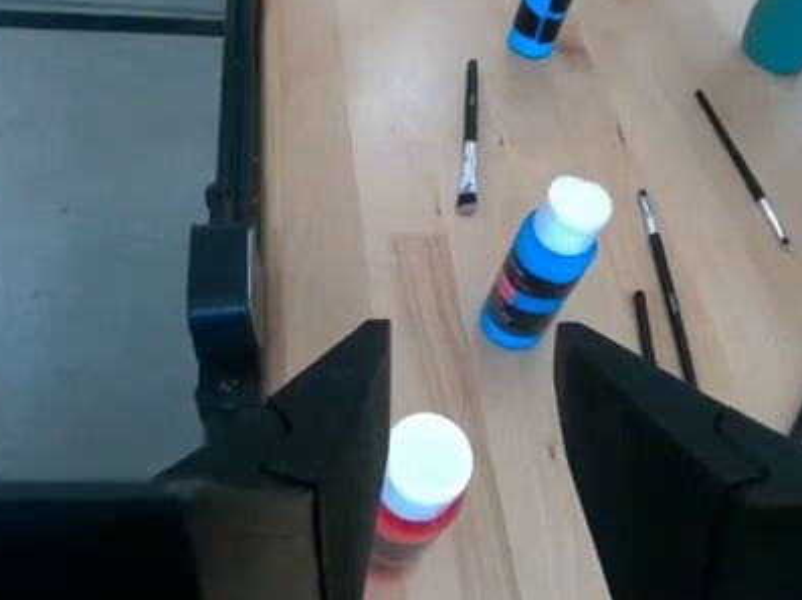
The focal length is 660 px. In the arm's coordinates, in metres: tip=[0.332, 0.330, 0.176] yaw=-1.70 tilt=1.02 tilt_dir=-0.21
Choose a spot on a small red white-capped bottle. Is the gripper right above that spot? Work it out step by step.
Small red white-capped bottle: at (429, 453)
Spot straight below the gripper: (412, 512)
Gap right in the image ≈ 0.004 m
Gap up in the image ≈ 0.014 m
Image right, in the arm's axes = (cos(yaw), sin(yaw)) = (cos(-1.70), sin(-1.70)) = (-0.129, -0.992)
Image up, in the arm's axes = (-sin(yaw), cos(yaw)) = (0.992, -0.129)
Move = gap right * image right + gap up * image up = 0.004 * (-0.129, -0.992) + 0.014 * (0.992, -0.129) = (0.013, -0.006) m
Goal = tip + move = (0.332, 0.330) + (0.013, -0.006) = (0.345, 0.324) m
Length of the move = sqrt(0.013^2 + (-0.006)^2) = 0.014 m
Lined up (within 0.02 m)? 0.014 < 0.02, so yes
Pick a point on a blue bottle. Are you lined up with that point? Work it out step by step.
Blue bottle: at (554, 245)
Spot straight below the gripper: (412, 512)
Gap right in the image ≈ 0.059 m
Gap up in the image ≈ 0.111 m
Image right, in the arm's axes = (cos(yaw), sin(yaw)) = (cos(-1.70), sin(-1.70)) = (-0.129, -0.992)
Image up, in the arm's axes = (-sin(yaw), cos(yaw)) = (0.992, -0.129)
Move = gap right * image right + gap up * image up = 0.059 * (-0.129, -0.992) + 0.111 * (0.992, -0.129) = (0.103, -0.073) m
Goal = tip + move = (0.332, 0.330) + (0.103, -0.073) = (0.435, 0.257) m
Length of the move = sqrt(0.103^2 + (-0.073)^2) = 0.126 m
Lined up (within 0.02 m)? 0.126 >= 0.02, so no
